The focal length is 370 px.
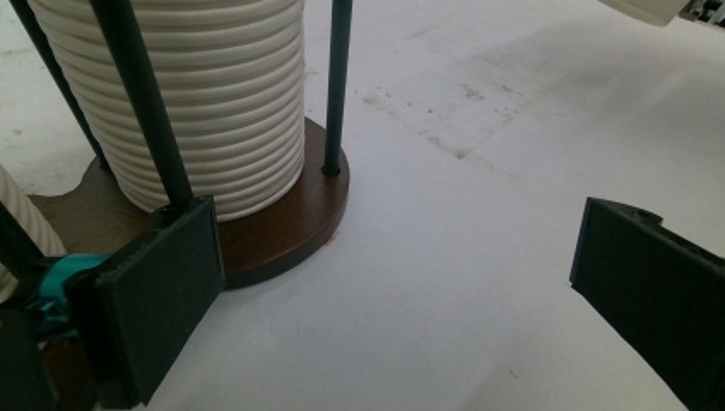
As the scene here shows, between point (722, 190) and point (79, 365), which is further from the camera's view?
point (722, 190)

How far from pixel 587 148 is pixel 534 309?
0.436 feet

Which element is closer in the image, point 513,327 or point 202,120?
point 202,120

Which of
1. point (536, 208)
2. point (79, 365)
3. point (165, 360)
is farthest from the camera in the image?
point (536, 208)

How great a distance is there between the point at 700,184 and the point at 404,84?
0.607 feet

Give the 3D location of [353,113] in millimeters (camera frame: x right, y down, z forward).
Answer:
(-6, -54, 221)

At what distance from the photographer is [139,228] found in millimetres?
131

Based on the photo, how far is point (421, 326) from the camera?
0.13 meters

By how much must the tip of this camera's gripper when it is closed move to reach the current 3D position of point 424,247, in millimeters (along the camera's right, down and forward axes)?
(17, 10, 43)

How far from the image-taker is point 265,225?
0.458 feet

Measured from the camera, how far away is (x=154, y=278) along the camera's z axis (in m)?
0.06

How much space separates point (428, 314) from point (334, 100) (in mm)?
87

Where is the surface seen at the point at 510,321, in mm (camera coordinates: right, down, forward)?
(55, 43, 137)

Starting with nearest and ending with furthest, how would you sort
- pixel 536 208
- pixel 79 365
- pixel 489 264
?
pixel 79 365, pixel 489 264, pixel 536 208

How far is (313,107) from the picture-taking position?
22.0cm

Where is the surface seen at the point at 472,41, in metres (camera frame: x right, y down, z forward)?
(0.095, -0.141, 0.320)

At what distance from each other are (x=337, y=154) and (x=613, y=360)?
129 mm

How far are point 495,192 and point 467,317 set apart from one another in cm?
7.4

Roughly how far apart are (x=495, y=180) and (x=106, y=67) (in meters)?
0.17

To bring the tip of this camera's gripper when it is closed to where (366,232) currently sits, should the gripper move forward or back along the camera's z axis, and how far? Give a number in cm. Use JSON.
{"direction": "forward", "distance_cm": 4.5}

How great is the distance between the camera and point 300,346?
0.398ft

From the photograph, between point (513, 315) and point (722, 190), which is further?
point (722, 190)

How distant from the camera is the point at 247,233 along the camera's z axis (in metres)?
0.14

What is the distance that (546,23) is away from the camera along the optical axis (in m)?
0.38

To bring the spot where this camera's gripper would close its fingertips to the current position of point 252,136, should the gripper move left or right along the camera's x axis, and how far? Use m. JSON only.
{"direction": "left", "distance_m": 0.045}

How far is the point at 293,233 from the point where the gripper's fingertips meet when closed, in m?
0.04

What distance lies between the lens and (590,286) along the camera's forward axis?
8.3cm
